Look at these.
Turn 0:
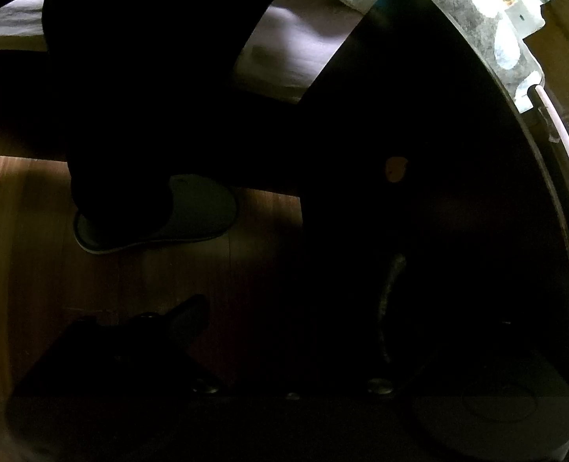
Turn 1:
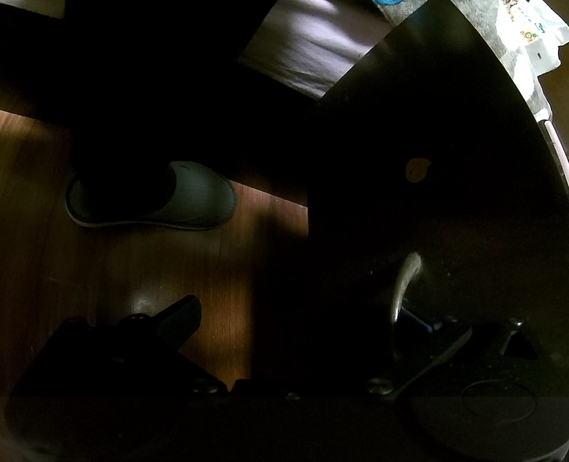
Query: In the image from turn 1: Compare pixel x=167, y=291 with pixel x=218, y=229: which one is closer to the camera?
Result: pixel x=167, y=291
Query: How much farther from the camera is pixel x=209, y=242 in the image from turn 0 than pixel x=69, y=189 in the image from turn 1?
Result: 5.0 inches
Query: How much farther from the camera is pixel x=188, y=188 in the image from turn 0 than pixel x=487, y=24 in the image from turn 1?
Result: 7.7 inches
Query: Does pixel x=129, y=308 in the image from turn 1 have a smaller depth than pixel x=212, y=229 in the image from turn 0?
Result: yes
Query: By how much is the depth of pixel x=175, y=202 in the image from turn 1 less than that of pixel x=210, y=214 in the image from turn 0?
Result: 2.3 inches
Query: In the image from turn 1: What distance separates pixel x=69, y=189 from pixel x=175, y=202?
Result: about 6.5 inches
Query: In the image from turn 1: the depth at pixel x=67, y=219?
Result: about 13.1 inches
